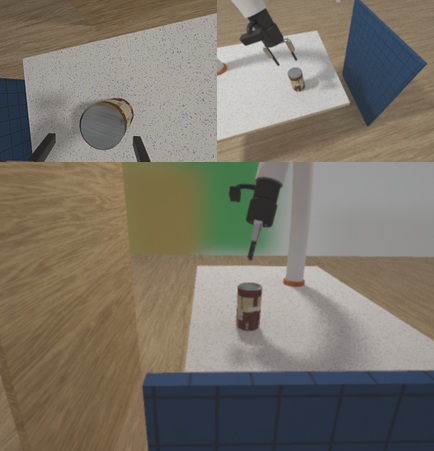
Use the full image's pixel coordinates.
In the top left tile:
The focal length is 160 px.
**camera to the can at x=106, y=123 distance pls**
approximately 8.6 inches

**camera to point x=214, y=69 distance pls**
approximately 11.7 inches

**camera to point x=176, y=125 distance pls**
approximately 12.2 inches

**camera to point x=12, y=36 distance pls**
approximately 49.1 inches

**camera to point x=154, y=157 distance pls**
approximately 12.5 inches

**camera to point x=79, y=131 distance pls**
approximately 14.1 inches

